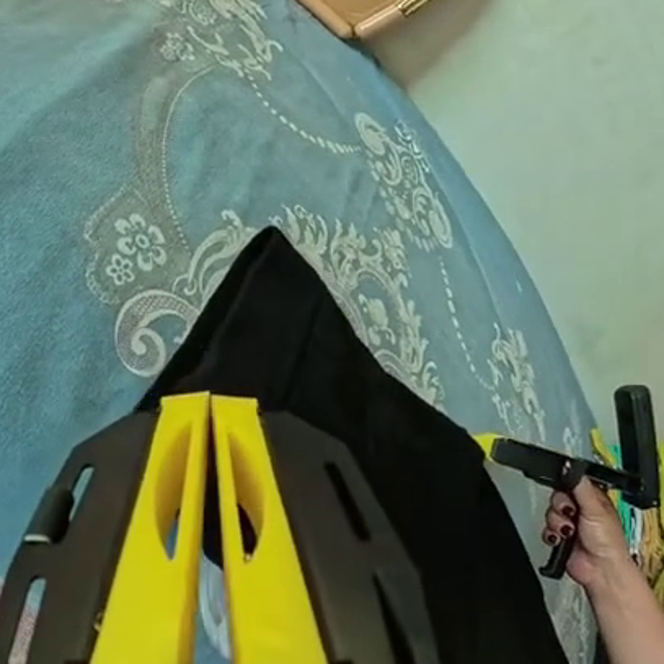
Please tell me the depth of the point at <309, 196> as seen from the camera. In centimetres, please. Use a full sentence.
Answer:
Seen from the camera, the point at <309, 196> lies at a depth of 55.0 cm.
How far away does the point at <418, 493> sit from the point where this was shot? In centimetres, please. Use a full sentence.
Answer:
From where the picture was taken, the point at <418, 493> is about 45.2 cm away.
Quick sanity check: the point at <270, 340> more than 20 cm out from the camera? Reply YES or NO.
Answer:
YES
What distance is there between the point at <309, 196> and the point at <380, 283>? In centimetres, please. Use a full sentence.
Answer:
The direct distance between the point at <309, 196> and the point at <380, 283> works out to 14.4 cm.
